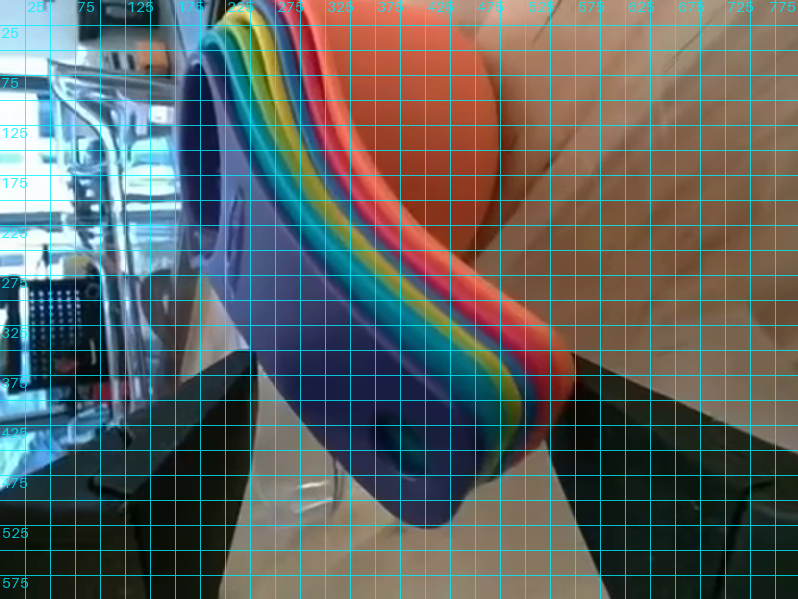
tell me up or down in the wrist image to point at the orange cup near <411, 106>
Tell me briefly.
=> In the picture, up.
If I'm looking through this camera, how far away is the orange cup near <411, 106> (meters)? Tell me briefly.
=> It's roughly 0.122 m from the lens.
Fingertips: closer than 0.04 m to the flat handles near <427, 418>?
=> Yes
